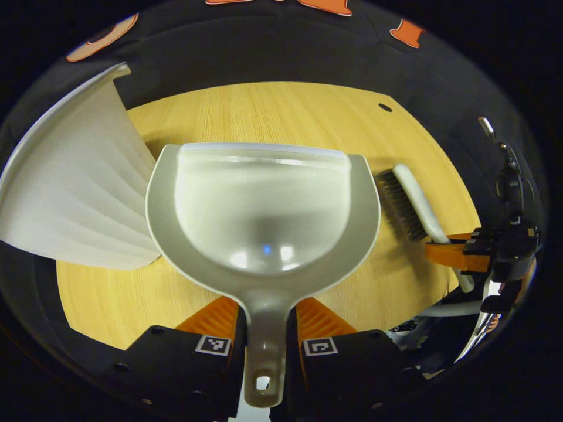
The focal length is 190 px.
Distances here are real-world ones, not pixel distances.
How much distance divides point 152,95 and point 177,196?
0.438 metres

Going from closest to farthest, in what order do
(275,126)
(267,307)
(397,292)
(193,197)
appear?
(267,307), (193,197), (397,292), (275,126)

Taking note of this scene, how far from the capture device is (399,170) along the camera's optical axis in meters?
0.211

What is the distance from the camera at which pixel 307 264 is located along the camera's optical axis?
14.8cm

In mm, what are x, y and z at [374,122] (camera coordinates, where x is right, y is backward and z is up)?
(222, -354, 232)

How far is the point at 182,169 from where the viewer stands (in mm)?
151

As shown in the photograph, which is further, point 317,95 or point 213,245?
point 317,95

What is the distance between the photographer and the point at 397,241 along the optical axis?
0.238 metres

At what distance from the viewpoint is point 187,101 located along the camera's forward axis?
33.0 cm

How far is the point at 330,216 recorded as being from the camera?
0.532 ft

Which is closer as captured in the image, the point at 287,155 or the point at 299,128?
the point at 287,155

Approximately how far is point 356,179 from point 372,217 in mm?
47

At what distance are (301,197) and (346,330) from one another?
123 millimetres

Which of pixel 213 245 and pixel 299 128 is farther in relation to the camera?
pixel 299 128

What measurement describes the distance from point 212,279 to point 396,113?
2.043 feet

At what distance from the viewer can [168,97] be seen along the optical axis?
1.114ft

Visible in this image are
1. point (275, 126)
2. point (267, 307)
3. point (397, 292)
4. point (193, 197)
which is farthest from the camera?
point (275, 126)

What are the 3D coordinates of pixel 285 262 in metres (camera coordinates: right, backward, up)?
(0.004, -0.147, -0.047)

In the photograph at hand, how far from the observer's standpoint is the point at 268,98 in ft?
1.137

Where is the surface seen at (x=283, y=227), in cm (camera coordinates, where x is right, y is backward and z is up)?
(0.2, -15.6, -1.6)

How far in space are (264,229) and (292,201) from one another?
0.120ft

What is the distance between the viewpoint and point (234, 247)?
0.477ft
